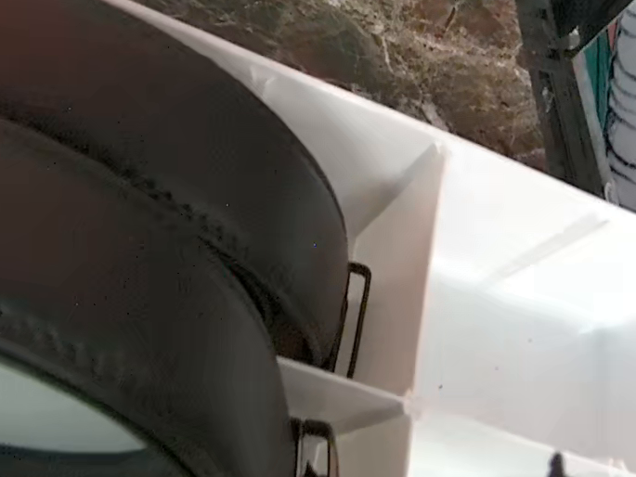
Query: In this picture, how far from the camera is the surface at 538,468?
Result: Looks like 0.195 m.
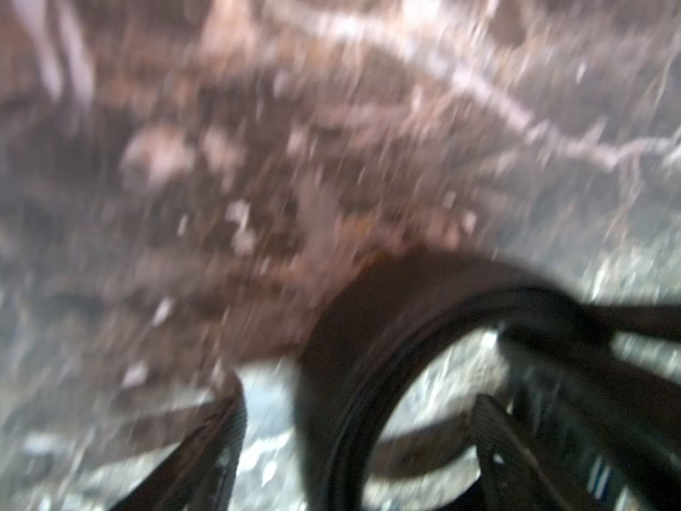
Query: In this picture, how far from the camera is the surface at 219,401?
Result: Looks like 0.097 m.
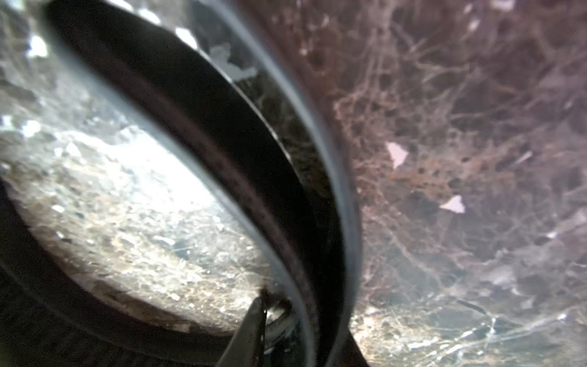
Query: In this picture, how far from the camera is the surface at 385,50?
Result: Looks like 0.051 m.
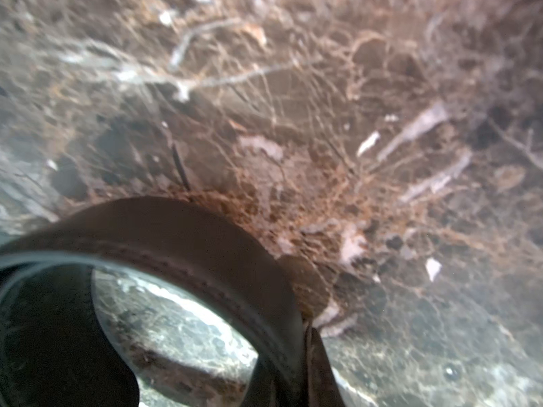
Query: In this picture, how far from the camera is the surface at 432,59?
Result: Looks like 0.066 m.
